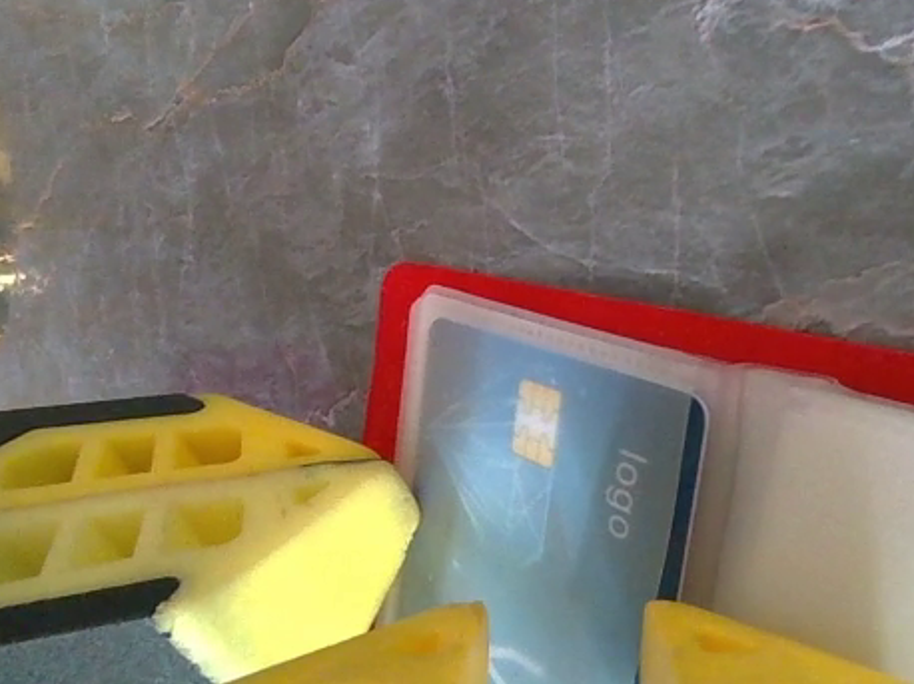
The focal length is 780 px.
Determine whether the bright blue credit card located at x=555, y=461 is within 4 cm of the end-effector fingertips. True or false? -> true
